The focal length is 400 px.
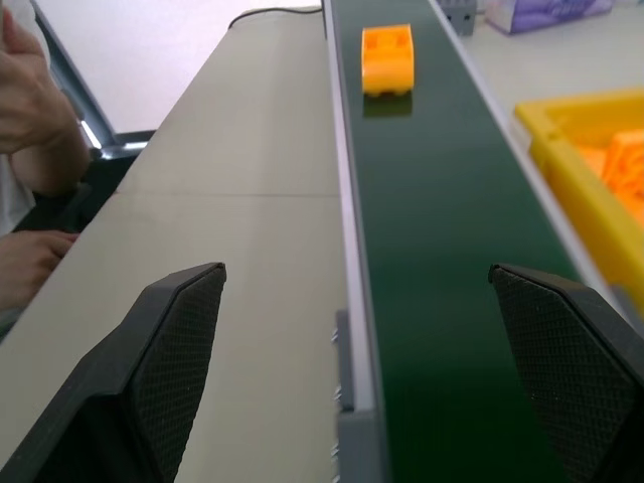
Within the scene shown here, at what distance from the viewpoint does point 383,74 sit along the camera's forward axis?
236 millimetres

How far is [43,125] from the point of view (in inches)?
15.10

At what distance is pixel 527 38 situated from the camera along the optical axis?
42.2 cm

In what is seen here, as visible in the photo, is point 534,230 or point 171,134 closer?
point 534,230

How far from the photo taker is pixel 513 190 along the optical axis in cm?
17.8

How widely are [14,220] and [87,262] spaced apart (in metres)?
0.317

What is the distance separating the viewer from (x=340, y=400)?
127 millimetres

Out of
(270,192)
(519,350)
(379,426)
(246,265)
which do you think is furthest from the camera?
(270,192)

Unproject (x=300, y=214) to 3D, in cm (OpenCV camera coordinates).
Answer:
(-1.5, -2.0, 28.1)

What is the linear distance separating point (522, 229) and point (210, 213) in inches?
8.42

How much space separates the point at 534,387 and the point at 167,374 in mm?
72

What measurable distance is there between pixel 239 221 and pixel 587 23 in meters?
0.431

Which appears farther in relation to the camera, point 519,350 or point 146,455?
point 519,350

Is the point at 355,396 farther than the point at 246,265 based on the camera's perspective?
No

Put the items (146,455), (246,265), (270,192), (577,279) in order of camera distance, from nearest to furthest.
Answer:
(146,455) → (577,279) → (246,265) → (270,192)

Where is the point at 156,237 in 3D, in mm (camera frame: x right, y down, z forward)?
(-120, -4, 287)

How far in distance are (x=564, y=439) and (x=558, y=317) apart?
0.022 meters

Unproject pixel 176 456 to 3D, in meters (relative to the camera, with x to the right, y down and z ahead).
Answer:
(-0.025, 0.037, 0.069)

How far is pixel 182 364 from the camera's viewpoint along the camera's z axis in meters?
0.072

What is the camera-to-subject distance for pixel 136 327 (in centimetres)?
6.6

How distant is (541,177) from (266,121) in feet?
0.842

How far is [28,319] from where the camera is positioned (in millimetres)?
252

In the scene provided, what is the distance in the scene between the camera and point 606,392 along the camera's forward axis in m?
0.061
